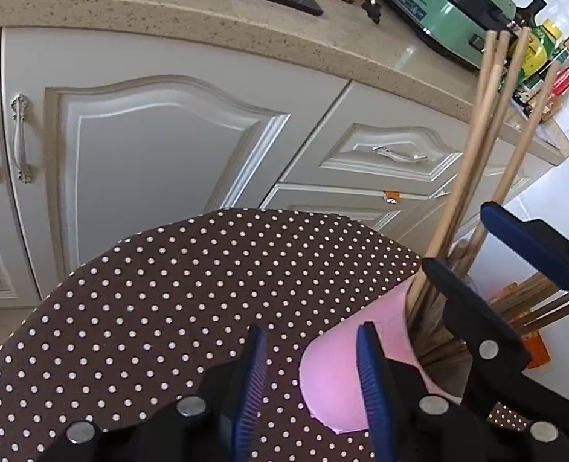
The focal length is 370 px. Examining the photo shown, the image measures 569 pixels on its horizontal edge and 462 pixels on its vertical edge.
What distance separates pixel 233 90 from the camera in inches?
15.88

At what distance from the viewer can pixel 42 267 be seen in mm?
579

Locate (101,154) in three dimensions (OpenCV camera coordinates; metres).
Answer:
(-0.231, -0.096, 0.422)

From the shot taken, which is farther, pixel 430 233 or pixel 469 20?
pixel 430 233

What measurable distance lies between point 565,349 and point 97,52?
1.25 metres

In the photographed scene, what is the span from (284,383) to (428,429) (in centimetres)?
18.6

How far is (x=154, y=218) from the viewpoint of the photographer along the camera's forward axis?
58.1 cm

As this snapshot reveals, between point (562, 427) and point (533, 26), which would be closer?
point (562, 427)

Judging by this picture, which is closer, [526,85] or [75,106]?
[75,106]

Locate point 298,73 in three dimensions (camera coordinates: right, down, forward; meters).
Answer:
(0.014, -0.181, 0.401)

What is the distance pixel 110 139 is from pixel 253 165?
214 mm

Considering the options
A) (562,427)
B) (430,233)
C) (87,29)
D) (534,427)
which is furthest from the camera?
(430,233)

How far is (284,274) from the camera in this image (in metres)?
0.29

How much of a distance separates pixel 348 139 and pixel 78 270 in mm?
436

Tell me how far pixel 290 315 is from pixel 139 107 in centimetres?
28.4

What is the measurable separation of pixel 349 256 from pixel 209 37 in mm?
248

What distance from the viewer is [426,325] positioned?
201 mm

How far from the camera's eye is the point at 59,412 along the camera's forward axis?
6.47 inches

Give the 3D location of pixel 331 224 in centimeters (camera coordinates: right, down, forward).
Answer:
(4.4, -0.6, 34.7)

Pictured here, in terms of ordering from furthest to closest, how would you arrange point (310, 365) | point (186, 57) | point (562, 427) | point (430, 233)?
point (430, 233), point (186, 57), point (310, 365), point (562, 427)

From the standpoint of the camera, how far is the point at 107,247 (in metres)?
0.61

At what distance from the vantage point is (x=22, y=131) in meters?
0.33

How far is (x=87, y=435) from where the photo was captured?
0.07m
